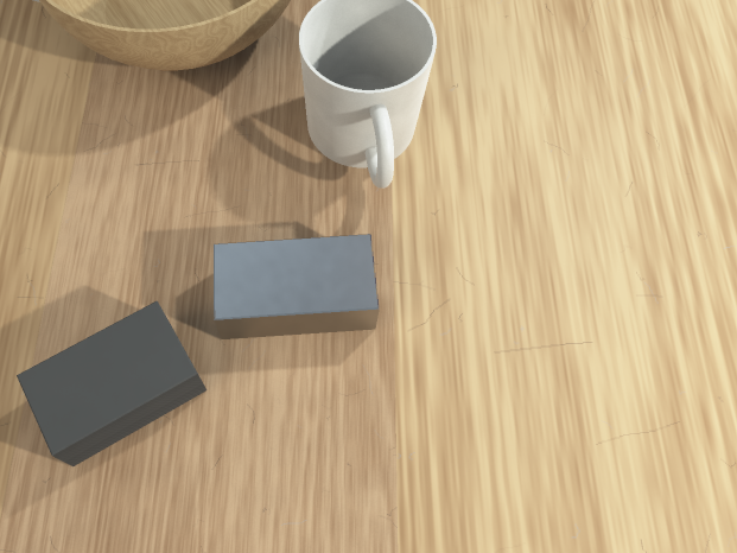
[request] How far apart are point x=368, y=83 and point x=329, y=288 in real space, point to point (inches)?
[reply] 6.7
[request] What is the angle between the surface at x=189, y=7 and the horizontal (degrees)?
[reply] 0
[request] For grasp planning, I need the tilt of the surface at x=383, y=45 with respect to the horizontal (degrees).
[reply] 88
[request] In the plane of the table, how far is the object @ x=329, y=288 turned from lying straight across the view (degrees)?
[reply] 6
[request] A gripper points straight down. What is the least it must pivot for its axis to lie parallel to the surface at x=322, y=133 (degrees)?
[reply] 3
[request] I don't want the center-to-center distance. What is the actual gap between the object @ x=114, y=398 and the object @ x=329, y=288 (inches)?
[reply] 0.9
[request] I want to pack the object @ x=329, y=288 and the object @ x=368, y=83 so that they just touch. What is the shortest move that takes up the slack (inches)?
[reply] 1.2
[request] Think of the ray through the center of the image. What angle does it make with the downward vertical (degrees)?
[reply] 25
